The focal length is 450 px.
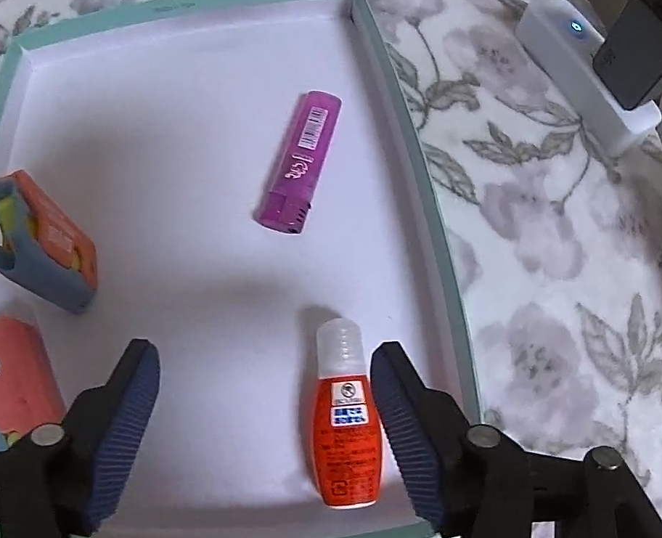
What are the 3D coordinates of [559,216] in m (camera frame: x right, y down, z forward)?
(0.128, -0.026, 0.224)

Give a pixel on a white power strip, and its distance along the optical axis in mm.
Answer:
(586, 75), 231 mm

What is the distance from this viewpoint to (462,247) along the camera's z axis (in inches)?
8.44

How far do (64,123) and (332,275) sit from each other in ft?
0.593

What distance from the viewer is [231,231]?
8.11 inches

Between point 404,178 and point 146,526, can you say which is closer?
point 146,526

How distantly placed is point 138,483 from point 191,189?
0.143 metres

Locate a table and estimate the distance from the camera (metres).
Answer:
(506, 270), 0.212 metres

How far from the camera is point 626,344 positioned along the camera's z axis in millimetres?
203

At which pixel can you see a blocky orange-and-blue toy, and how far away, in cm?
(38,242), 14.1 cm

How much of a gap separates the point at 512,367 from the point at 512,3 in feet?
0.874

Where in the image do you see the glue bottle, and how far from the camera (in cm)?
(345, 433), 16.1 cm

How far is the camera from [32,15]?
255 millimetres

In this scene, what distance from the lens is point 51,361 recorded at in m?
0.178

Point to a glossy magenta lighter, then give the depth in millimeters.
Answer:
[301,162], 207 millimeters

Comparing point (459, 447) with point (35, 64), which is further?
point (35, 64)

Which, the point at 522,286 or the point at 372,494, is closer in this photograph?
the point at 372,494

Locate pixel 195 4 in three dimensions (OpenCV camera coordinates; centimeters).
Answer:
(-7.9, -16.3, 23.1)

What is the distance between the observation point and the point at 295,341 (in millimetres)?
192

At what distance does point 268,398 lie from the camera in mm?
183

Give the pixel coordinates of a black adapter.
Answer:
(642, 54)

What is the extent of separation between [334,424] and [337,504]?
3.3 centimetres

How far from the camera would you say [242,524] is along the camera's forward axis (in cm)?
16.5
